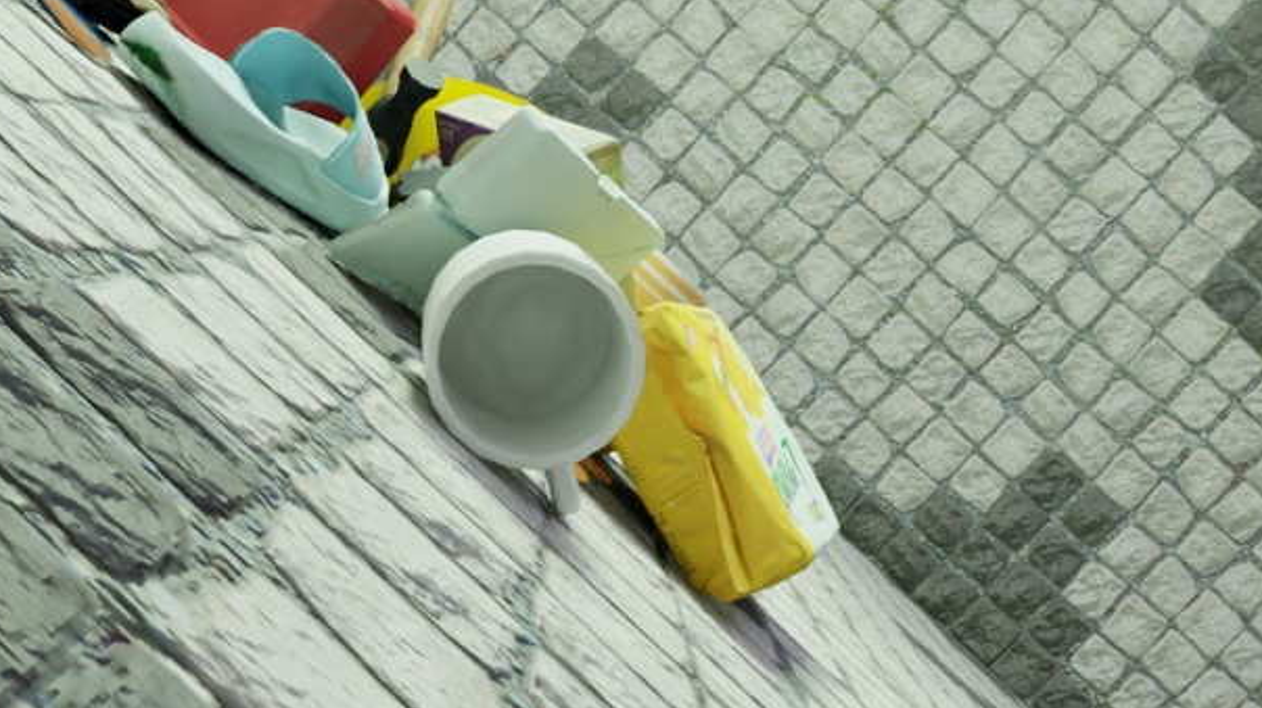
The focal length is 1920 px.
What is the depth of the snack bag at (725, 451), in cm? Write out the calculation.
Edge pixels: (639, 309), (793, 576)
Physical size ≈ 17.2 cm
Size in the image = √((793 − 639)² + (576 − 309)²) = 308 px
Depth = focal length × physical size / size in the image = 1920 × 17.2 / 308 = 107.2 cm
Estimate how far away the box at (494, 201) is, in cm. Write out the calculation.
Edge pixels: (388, 296), (588, 157)
Physical size ≈ 13.2 cm
Size in the image = √((588 − 388)² + (296 − 157)²) = 244 px
Depth = focal length × physical size / size in the image = 1920 × 13.2 / 244 = 103.9 cm
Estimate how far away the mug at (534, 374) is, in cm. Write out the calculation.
Edge pixels: (433, 281), (629, 418)
Physical size ≈ 10.4 cm
Size in the image = √((629 − 433)² + (418 − 281)²) = 239 px
Depth = focal length × physical size / size in the image = 1920 × 10.4 / 239 = 83.5 cm
